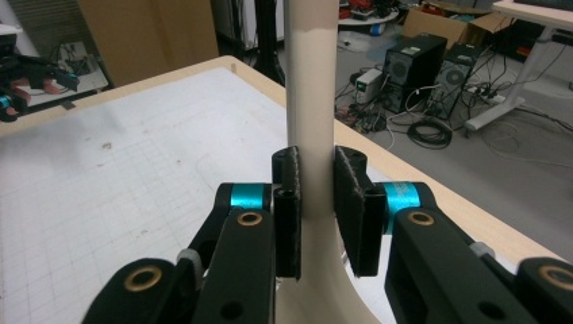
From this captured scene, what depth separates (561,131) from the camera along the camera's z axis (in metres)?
1.610

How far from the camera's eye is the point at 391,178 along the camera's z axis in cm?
46.9

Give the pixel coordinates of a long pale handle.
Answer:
(310, 101)

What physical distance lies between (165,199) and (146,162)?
0.103 m

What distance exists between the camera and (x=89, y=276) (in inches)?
14.00

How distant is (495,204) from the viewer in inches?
49.32

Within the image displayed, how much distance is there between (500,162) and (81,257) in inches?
66.89

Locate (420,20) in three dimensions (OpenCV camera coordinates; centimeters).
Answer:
(106.9, -111.7, 231.7)

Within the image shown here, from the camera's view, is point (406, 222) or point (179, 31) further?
point (179, 31)

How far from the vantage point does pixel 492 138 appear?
1579 millimetres

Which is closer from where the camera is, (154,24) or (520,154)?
(520,154)

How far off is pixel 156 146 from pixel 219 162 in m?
0.136

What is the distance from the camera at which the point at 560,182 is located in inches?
52.25

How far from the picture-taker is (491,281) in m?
0.049

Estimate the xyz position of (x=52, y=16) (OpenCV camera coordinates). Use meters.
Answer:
(-1.723, -1.065, 2.146)

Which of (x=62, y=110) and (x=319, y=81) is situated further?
(x=62, y=110)

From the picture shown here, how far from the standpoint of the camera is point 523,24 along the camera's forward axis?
2.207 m

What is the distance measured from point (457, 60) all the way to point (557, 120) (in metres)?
0.731
